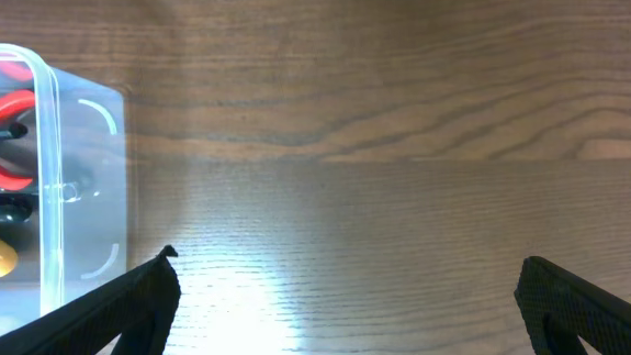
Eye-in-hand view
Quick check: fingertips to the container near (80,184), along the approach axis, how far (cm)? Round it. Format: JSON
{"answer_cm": 18}
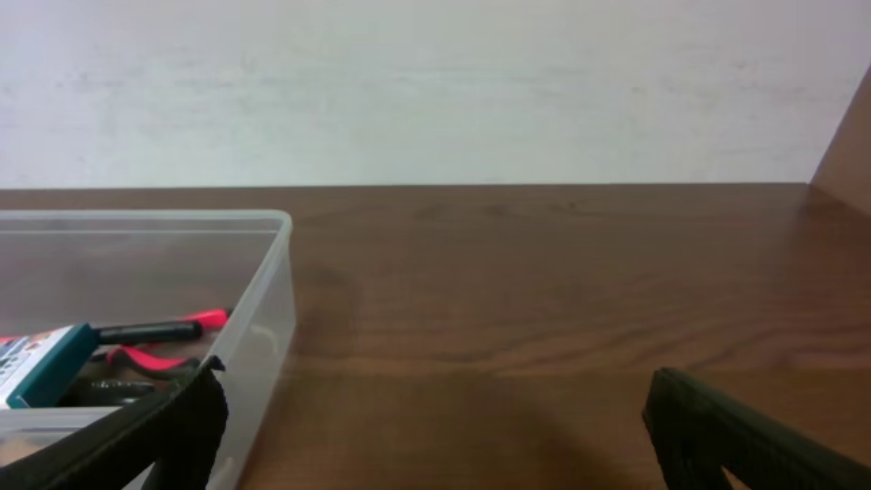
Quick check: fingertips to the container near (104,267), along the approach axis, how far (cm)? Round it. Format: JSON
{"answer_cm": 23}
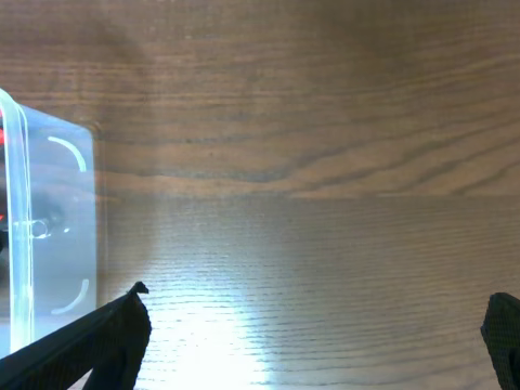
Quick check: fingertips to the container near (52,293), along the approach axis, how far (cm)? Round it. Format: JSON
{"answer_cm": 16}
